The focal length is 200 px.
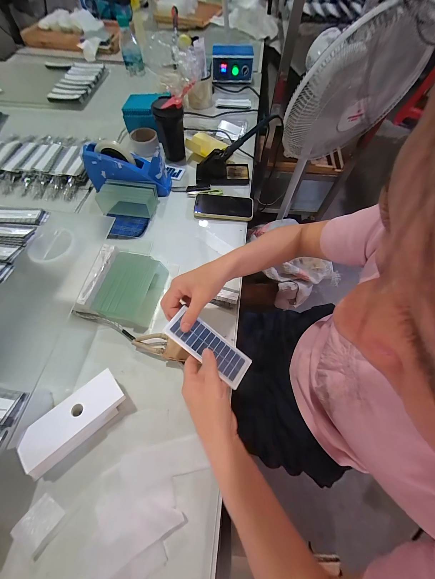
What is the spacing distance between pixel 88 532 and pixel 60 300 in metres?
0.355

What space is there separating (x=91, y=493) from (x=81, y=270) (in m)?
0.368

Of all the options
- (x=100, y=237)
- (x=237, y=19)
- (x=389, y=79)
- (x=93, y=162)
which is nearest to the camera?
(x=100, y=237)

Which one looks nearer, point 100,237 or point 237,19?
point 100,237

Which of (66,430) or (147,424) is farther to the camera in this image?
(147,424)

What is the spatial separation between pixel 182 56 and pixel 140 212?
0.566 meters

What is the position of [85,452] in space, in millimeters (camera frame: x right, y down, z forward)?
(-215, 265, 333)

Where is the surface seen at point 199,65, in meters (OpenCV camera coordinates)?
(-0.061, -0.774, 0.705)

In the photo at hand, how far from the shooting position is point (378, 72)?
56.9cm

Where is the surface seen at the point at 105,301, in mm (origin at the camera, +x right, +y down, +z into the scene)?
(-218, 23, 399)

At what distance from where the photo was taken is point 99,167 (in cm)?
54.0

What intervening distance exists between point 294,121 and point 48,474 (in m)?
1.016

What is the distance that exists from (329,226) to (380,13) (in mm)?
550

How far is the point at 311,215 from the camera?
1567 mm

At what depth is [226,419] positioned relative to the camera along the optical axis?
0.795ft

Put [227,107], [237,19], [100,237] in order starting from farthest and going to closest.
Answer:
[237,19] → [227,107] → [100,237]

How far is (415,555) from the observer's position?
17.9 cm

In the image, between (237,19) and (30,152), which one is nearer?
(30,152)

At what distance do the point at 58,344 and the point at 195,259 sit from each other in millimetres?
327

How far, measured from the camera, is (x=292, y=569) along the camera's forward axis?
20.5 cm

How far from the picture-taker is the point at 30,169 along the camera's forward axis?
591mm

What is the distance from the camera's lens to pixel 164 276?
0.483 metres

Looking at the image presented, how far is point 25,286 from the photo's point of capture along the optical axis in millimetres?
376
